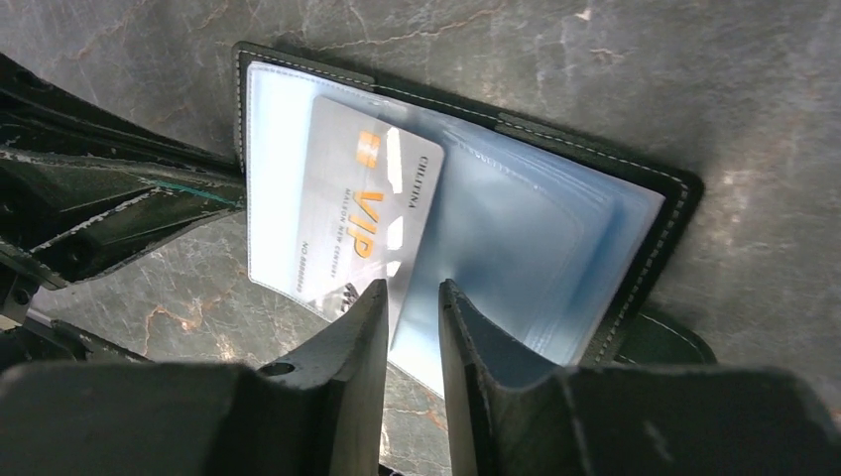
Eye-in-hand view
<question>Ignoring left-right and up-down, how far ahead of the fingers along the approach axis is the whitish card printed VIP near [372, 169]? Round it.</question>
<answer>3 cm forward.</answer>
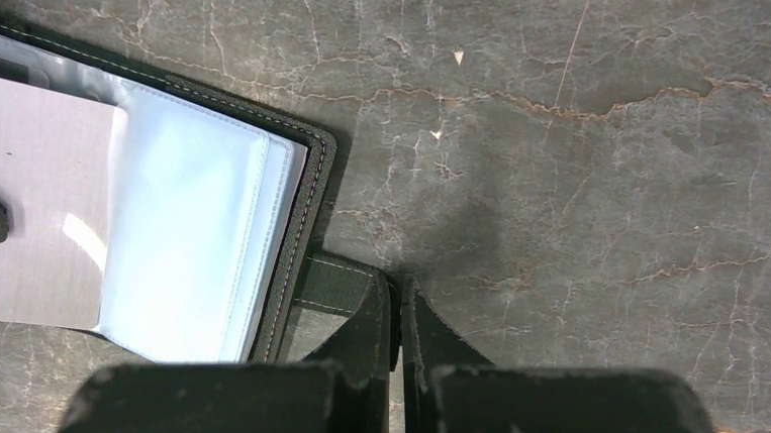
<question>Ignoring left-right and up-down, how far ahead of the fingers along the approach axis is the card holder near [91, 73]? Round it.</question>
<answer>4 cm forward.</answer>
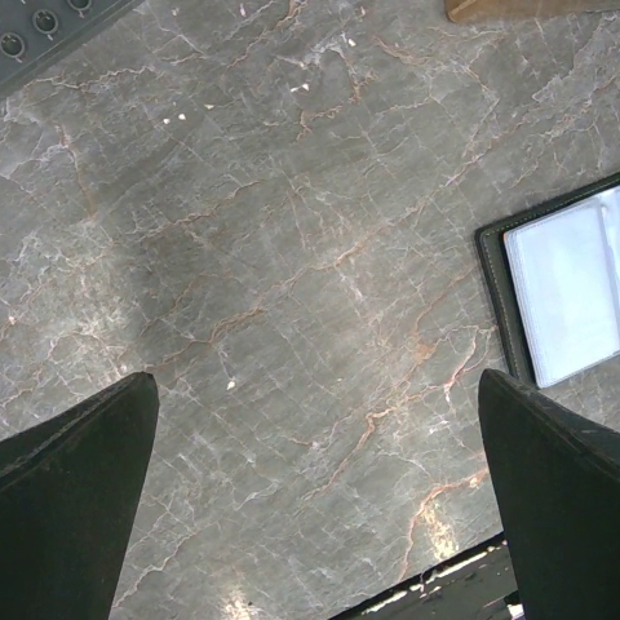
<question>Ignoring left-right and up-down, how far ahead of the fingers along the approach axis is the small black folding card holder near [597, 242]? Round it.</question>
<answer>15 cm forward.</answer>
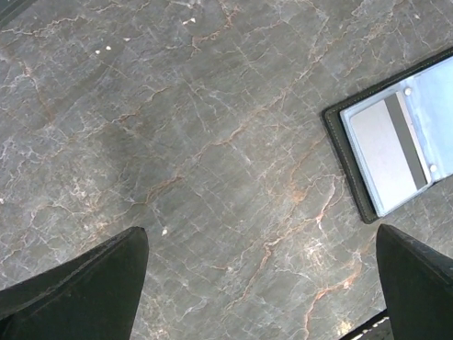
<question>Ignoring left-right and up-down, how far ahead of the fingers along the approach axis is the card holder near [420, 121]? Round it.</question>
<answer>17 cm forward.</answer>
